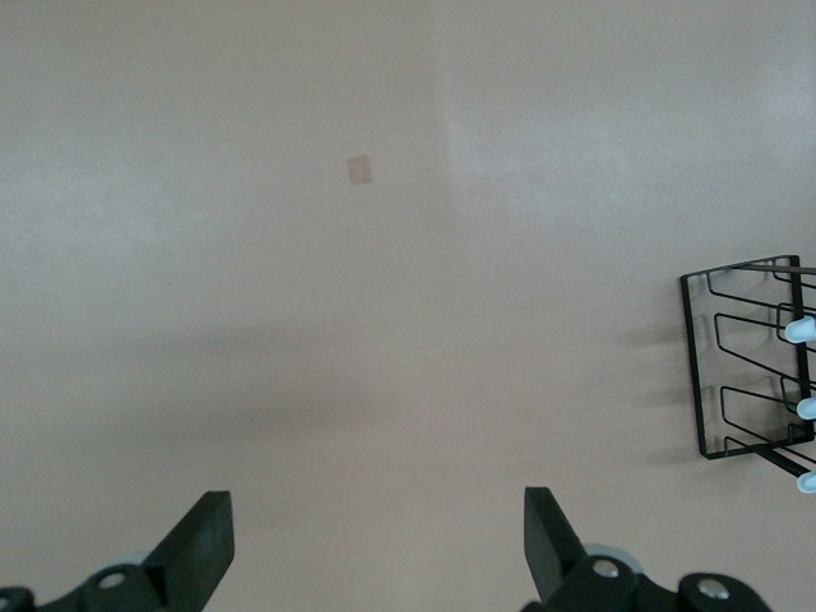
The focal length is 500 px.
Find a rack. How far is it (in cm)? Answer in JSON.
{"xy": [749, 315], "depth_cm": 57.0}
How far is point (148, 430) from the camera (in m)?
0.584
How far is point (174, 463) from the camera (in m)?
0.590
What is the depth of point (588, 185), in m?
0.550
